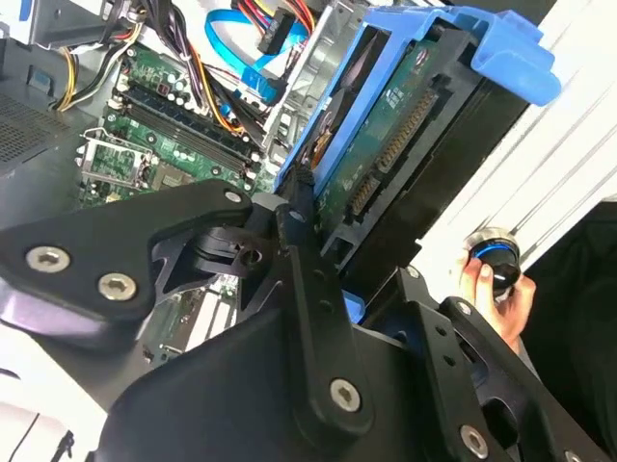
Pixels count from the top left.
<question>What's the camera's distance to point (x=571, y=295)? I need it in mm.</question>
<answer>701 mm</answer>
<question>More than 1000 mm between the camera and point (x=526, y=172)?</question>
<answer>no</answer>
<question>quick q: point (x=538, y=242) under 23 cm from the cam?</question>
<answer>no</answer>
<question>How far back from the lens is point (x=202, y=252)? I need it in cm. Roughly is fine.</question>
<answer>10 cm</answer>
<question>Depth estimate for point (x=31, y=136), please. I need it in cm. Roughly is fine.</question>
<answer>33 cm</answer>
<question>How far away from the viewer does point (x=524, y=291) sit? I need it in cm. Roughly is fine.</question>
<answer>46 cm</answer>
